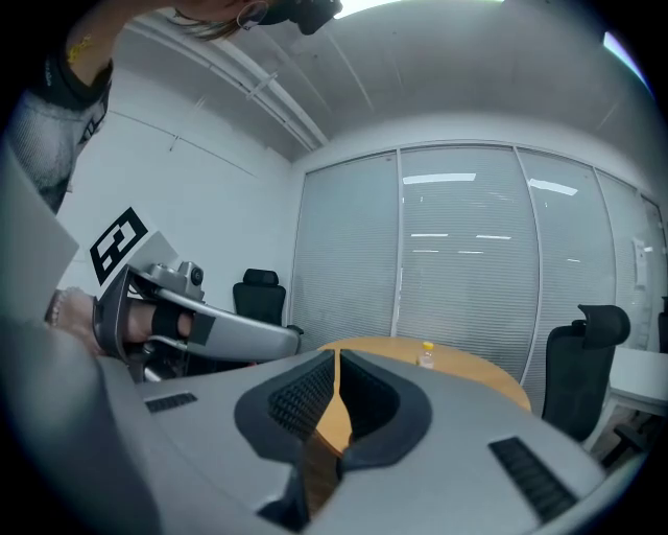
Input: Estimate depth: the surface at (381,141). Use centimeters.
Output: 138.5 centimeters.
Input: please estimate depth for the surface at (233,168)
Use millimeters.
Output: 1332 millimeters.
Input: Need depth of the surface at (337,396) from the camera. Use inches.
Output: 17.5 inches.
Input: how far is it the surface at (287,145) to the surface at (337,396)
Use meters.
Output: 2.805 meters.
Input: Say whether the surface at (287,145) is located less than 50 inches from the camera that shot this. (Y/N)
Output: N.
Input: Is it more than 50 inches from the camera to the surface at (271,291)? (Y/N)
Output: Y.
